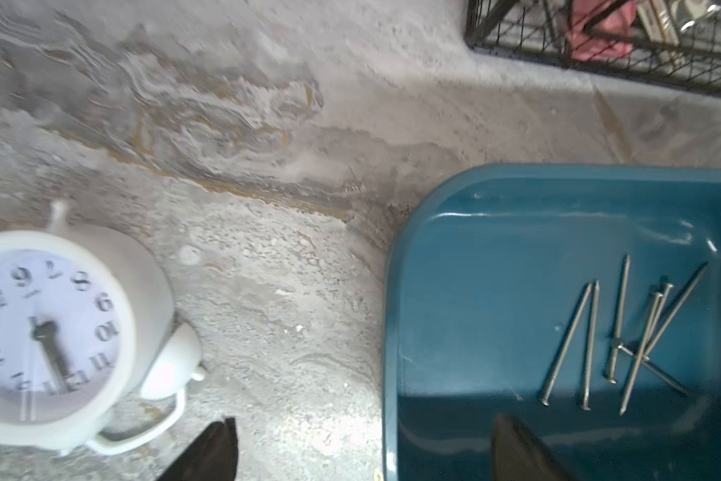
The white alarm clock located at (x=26, y=339) is located 16.2 cm from the end effector's fingertips.
